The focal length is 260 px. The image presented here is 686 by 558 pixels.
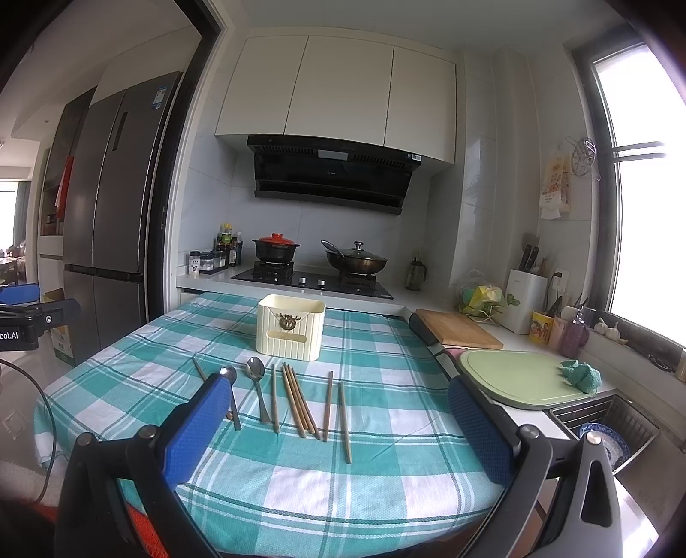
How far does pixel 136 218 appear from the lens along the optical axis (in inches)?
35.91

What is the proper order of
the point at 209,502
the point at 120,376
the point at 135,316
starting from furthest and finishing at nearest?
the point at 135,316
the point at 120,376
the point at 209,502

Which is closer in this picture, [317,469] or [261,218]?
[317,469]

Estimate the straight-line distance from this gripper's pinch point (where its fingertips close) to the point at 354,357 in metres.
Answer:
0.567

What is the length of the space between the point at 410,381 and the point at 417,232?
47.80 inches

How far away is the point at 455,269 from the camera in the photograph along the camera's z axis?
114.0 centimetres

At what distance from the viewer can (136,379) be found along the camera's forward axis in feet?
1.291

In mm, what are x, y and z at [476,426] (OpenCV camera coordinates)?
(52, 49, 81)

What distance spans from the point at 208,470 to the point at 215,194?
55.58 inches

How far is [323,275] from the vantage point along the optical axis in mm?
1575

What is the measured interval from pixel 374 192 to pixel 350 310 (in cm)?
73.1

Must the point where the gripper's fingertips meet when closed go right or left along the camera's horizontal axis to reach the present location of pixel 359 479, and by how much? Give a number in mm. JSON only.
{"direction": "right", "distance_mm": 29}

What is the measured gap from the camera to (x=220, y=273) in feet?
4.036

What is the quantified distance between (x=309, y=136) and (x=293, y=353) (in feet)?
3.405

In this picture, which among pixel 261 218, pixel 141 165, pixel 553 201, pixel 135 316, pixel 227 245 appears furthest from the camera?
pixel 261 218

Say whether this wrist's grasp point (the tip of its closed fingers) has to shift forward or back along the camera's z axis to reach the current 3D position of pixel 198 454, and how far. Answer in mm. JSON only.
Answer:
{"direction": "back", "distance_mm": 55}

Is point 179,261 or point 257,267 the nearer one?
point 179,261

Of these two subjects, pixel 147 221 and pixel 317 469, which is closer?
pixel 317 469

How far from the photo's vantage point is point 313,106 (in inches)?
41.87

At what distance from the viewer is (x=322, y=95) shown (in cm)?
104.9

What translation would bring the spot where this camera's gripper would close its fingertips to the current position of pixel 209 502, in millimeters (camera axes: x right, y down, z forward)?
(-153, 206, 84)

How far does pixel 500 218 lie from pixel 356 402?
1068 mm

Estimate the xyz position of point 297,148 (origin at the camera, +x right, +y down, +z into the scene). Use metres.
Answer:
(-0.202, -0.739, 1.162)

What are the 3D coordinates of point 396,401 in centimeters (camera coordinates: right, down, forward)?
(11.9, 21.4, 49.9)

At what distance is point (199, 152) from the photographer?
986 mm

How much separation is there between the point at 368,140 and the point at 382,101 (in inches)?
10.21

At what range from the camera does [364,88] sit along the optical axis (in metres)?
1.045
